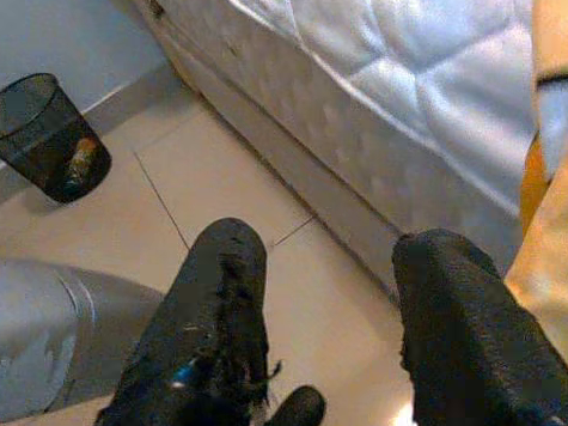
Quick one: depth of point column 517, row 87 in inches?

That's 10.6 inches.

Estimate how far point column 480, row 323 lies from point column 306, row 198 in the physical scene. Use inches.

I'd say 33.5 inches.

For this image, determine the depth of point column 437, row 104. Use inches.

Point column 437, row 104 sits about 12.9 inches away.

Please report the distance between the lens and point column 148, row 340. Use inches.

Its depth is about 2.6 inches.

